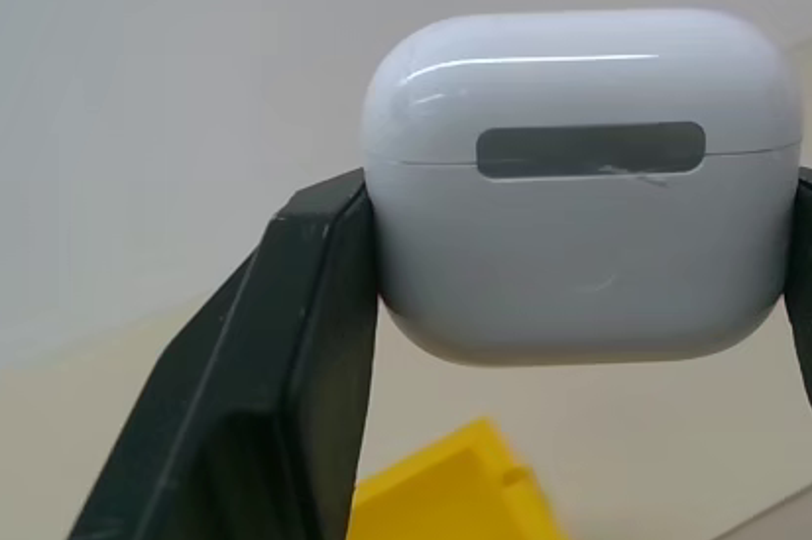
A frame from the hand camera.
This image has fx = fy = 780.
true width of the white case (mm) = 48
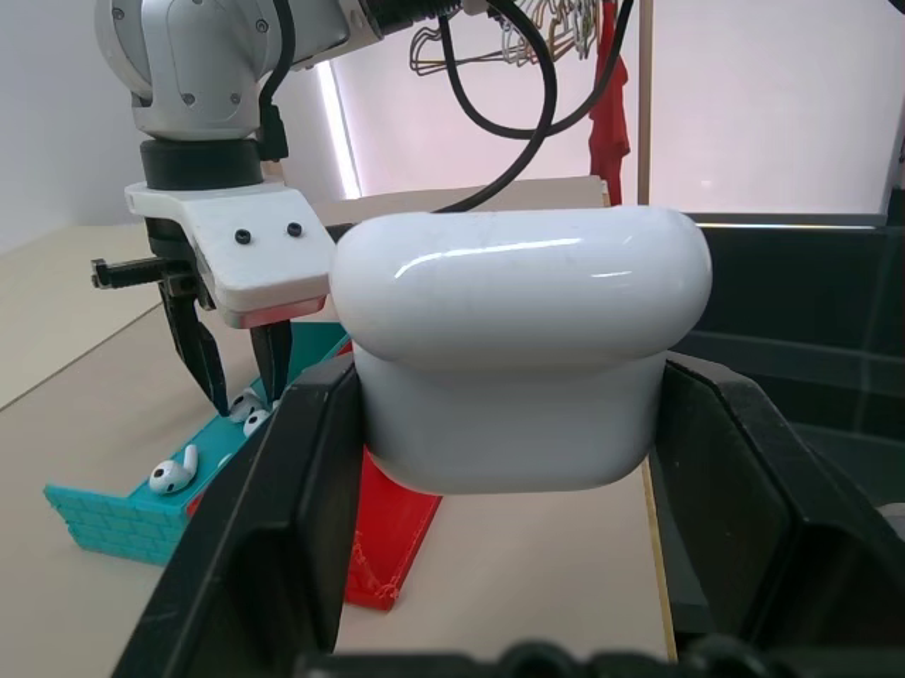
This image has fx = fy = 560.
true width of the glossy white case (mm) = 47
